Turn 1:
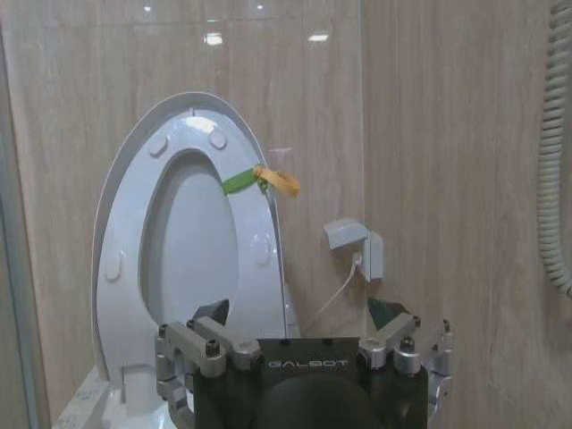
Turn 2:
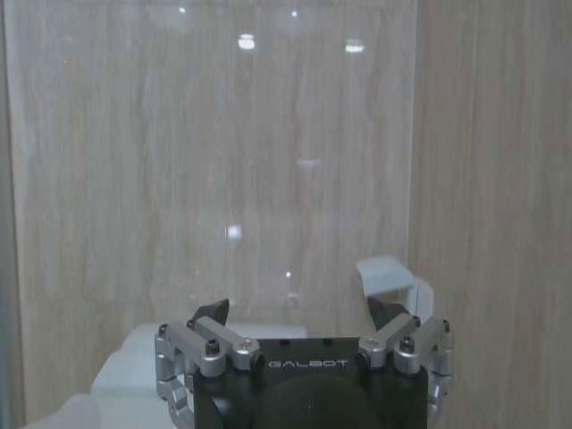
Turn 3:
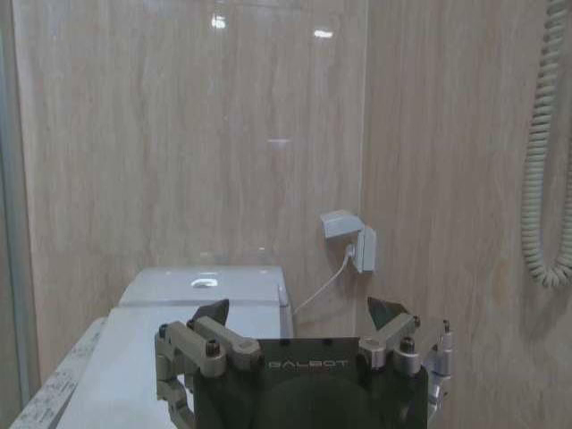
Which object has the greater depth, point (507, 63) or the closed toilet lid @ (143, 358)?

closed toilet lid @ (143, 358)

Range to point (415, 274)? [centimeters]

63.9

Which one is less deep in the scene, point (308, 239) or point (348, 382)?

point (348, 382)

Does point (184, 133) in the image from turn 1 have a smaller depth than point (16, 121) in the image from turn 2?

Yes

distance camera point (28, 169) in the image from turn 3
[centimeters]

88.7

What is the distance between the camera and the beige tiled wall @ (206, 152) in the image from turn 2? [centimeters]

76.3

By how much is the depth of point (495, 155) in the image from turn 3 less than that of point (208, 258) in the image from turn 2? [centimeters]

36.1

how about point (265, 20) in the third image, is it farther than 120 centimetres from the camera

No

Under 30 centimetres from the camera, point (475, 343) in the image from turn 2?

No

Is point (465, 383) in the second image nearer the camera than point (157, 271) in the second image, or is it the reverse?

point (465, 383) in the second image

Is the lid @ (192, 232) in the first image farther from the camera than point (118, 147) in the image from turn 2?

No

